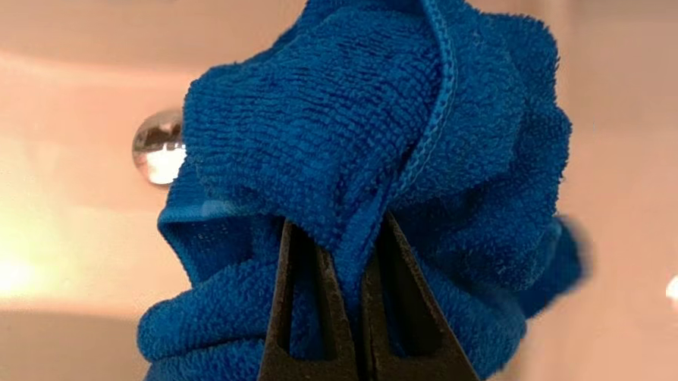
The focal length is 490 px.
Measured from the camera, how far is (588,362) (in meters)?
0.318

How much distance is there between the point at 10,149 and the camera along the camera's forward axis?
0.462m

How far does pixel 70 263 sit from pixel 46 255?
2.6 centimetres

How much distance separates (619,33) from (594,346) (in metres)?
0.208

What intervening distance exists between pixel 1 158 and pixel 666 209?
56.1 cm

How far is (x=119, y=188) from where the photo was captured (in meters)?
0.453

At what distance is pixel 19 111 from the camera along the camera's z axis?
466 mm

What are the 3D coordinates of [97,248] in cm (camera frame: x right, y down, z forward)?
(-22.8, 5.5, 44.2)

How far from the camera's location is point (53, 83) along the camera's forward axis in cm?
46.5

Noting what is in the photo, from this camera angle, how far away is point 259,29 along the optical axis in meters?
0.382

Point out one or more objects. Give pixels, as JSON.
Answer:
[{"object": "towel", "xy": [362, 102]}]

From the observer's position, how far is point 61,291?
0.433 m

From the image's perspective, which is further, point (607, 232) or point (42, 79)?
point (42, 79)

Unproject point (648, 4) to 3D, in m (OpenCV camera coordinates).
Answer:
(0.204, -0.123, 0.347)

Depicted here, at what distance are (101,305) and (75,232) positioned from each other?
7.6cm

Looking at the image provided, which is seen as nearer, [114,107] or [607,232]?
[607,232]

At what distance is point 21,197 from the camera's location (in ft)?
1.497
